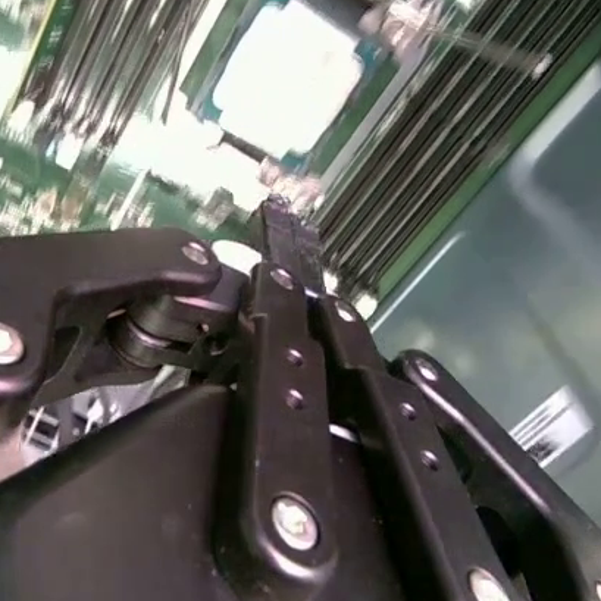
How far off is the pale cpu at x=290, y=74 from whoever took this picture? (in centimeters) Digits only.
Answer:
20.8
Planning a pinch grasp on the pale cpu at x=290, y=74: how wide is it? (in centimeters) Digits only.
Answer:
4.3
